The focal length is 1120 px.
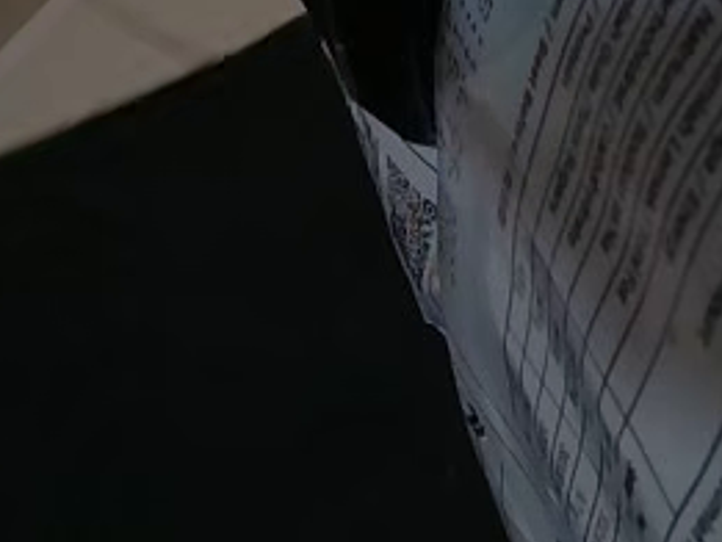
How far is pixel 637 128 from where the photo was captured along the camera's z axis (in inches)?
2.57

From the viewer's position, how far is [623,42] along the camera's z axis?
6.4 cm

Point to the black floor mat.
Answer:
(159, 510)

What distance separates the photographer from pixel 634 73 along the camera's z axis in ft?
0.21

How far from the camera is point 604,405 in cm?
7.7

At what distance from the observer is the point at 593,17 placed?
0.07 metres
